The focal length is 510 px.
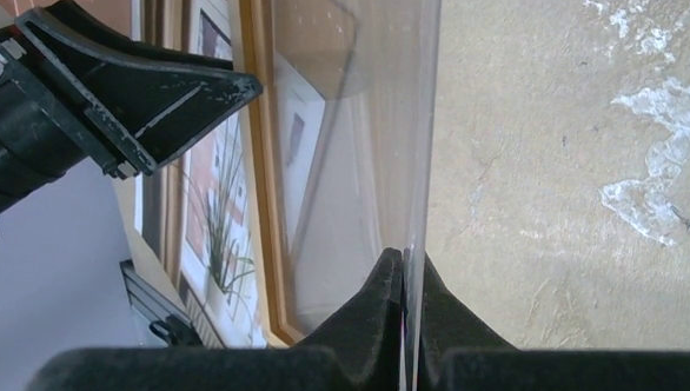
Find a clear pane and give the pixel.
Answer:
[373,91]

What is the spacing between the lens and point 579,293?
0.693 feet

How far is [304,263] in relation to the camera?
1.284 ft

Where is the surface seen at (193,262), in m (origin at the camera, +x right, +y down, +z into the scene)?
(-0.163, 0.073, 0.582)

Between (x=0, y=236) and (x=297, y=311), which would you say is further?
(x=0, y=236)

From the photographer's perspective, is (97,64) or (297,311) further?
(297,311)

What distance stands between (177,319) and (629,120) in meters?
0.641

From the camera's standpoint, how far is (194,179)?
1.696ft

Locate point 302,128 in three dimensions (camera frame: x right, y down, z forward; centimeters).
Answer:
(-2.7, -4.3, 34.3)

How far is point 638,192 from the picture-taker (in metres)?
0.180

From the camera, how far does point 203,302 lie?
59.1 centimetres

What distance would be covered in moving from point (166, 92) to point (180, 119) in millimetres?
17

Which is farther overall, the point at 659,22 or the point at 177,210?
the point at 177,210

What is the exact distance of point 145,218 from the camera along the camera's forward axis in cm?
67.5

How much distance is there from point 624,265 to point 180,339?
1.934ft

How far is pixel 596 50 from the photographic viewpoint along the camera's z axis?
0.180 m

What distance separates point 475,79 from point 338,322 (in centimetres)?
16.8

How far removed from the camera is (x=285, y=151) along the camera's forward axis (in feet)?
1.199
